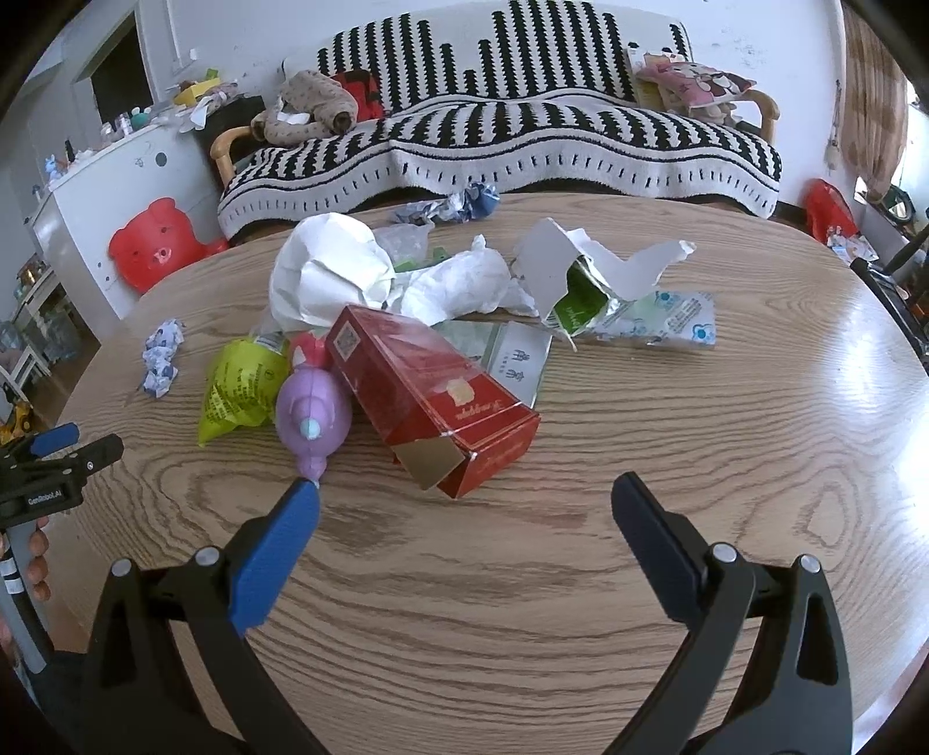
Which is the closer of the two, the white bag at (331,273) or the wooden table at (465,581)? The wooden table.
Report the point-to-point distance between the tissue pack at (668,329) and the wooden table at (465,581). Use centimetres. 17.0 cm.
Is the green bag at (241,384) or is the purple toy at (314,413) the farther one from the camera? The green bag.
Distance from the red carton at (433,398) to the paper at (161,356), in centimetres? 30.2 cm.
